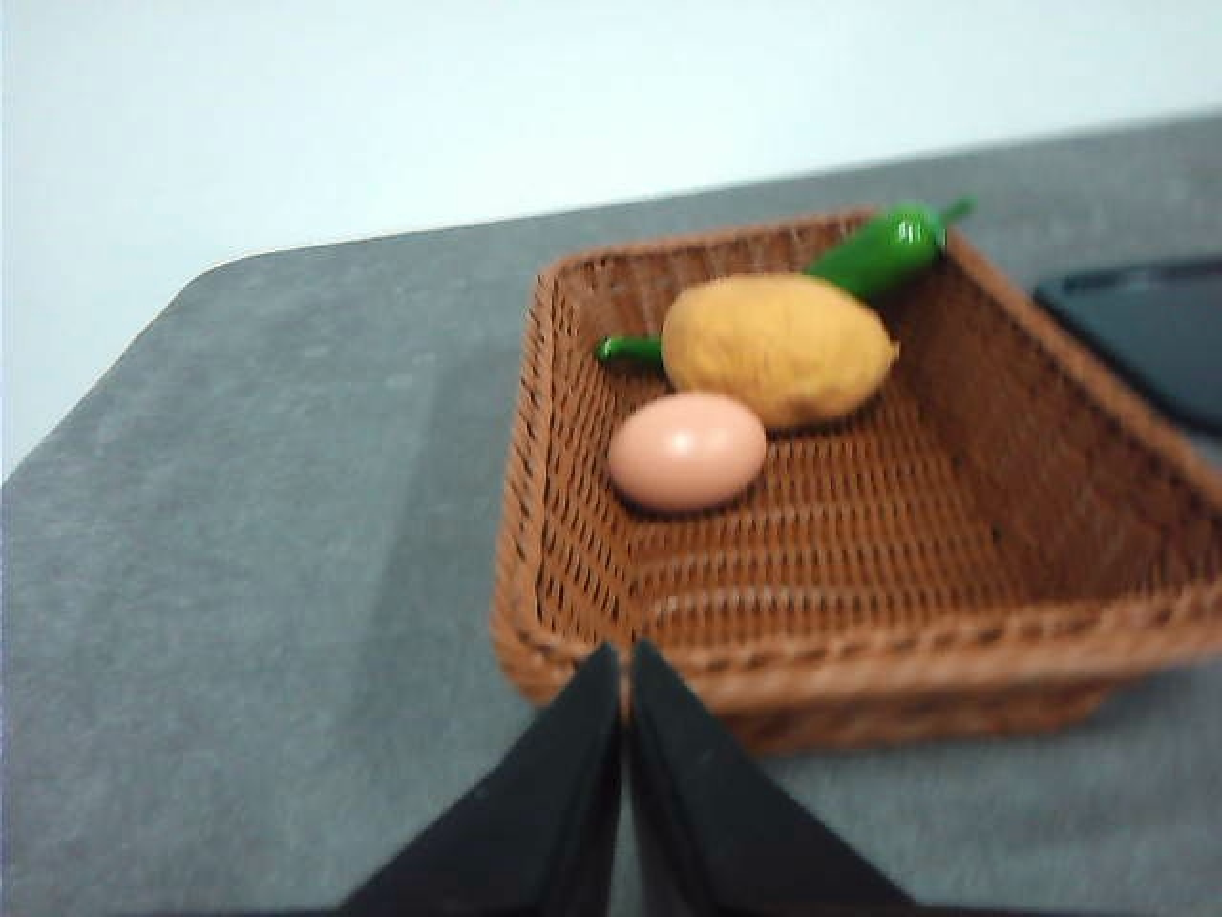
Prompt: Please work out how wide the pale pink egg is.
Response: I'd put it at 5.8 cm.

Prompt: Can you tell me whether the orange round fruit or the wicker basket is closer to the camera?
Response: The wicker basket is the nearer one.

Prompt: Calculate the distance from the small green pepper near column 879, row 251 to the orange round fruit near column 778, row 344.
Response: Just about 8.7 cm.

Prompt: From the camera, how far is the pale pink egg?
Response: The pale pink egg sits about 30.8 cm away.

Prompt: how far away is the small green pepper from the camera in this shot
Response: The small green pepper sits about 38.3 cm away.

